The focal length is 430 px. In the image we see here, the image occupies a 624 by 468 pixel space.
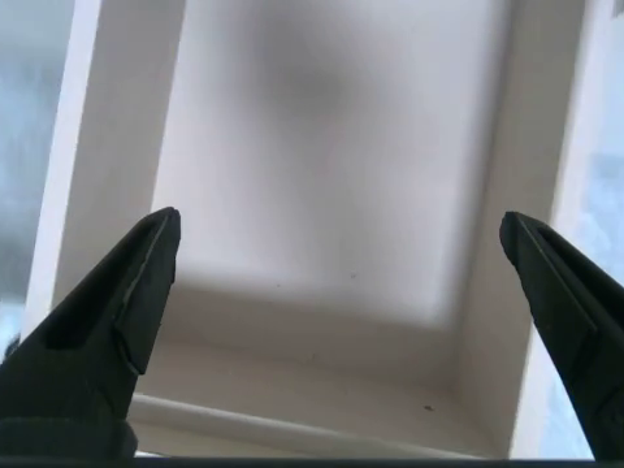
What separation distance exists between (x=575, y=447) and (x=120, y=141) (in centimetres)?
86.1

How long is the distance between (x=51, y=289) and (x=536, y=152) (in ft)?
1.163

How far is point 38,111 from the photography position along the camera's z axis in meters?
0.825

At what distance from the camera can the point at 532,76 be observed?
32.8 centimetres

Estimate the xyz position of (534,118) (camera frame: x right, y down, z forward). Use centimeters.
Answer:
(16.5, -8.5, 31.7)

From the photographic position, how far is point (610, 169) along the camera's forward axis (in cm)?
78.4

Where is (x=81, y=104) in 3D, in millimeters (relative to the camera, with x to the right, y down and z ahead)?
(-163, -91, 302)

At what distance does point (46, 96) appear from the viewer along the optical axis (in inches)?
32.42

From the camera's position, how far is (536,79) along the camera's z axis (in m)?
0.321

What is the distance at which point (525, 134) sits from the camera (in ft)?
1.069

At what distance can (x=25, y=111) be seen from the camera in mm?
827

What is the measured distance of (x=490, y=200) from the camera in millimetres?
367

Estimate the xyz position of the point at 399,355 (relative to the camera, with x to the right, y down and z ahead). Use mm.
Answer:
(79, 110, 387)

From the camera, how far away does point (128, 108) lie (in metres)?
0.354
